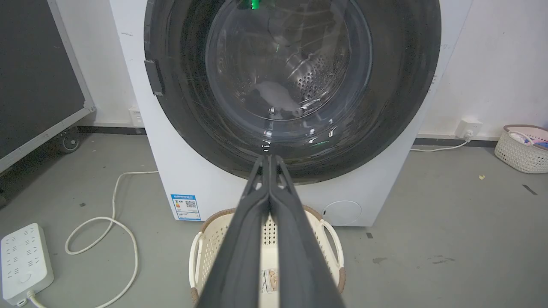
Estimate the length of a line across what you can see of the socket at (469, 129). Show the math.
True size ≈ 10.9 cm
Endpoints: (457, 127), (479, 131)
Size in pixels = √((479 − 457)² + (131 − 127)²) = 22 px
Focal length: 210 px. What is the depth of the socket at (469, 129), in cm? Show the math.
Depth = focal length × true size / size in pixels = 210 × 10.9 / 22 = 104.0 cm
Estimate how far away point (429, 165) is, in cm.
95.4
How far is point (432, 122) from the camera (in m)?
1.02
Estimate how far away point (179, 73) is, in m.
0.38
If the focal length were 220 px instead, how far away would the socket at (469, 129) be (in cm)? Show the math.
Depth = focal length × true size / size in pixels = 220 × 10.9 / 22 = 109.0 cm
